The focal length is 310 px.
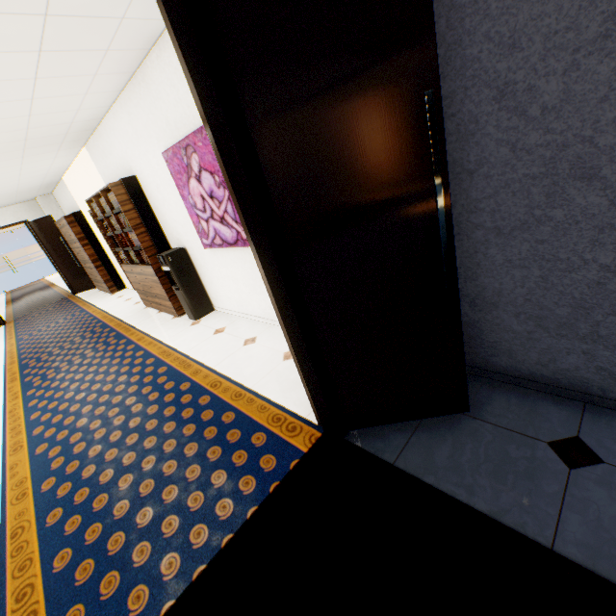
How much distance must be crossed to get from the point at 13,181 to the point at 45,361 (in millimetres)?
3922

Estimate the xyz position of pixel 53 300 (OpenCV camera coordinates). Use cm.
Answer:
(-861, -24, 1041)

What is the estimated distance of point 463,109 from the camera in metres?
1.52

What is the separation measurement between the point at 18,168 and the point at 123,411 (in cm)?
528

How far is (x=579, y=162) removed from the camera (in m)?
1.34

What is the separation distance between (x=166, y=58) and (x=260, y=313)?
2.74 m

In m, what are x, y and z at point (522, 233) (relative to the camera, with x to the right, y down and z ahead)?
(1.13, -0.39, 1.62)

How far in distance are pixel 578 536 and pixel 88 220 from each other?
33.0 feet

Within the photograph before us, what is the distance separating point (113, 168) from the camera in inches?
197

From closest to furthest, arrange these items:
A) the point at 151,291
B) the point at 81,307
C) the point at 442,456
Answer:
the point at 442,456
the point at 151,291
the point at 81,307

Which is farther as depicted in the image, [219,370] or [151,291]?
[151,291]

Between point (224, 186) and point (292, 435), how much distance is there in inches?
94.9

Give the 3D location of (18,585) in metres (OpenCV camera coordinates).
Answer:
(-1.71, 1.65, 1.83)

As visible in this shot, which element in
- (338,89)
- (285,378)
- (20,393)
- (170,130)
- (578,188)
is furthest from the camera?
(20,393)

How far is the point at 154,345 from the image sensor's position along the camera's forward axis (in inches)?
176

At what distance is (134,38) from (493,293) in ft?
11.4

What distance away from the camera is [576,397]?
6.04ft

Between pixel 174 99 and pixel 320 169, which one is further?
pixel 174 99

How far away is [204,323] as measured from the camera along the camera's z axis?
15.3 ft

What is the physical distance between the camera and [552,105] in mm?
1310

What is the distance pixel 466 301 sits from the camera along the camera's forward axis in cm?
202

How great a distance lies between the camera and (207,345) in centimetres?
398

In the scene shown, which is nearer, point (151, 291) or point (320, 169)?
point (320, 169)
